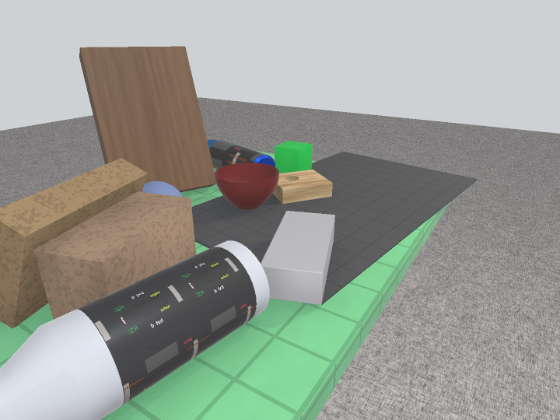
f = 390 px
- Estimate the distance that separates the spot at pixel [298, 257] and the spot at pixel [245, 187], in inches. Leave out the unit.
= 7.0
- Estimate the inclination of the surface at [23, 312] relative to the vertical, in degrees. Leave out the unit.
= 25
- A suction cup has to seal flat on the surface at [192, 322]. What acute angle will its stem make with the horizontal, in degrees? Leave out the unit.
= 23
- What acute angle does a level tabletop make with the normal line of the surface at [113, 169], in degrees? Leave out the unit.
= 65
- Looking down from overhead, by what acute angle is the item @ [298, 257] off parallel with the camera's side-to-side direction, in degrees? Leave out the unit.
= 78
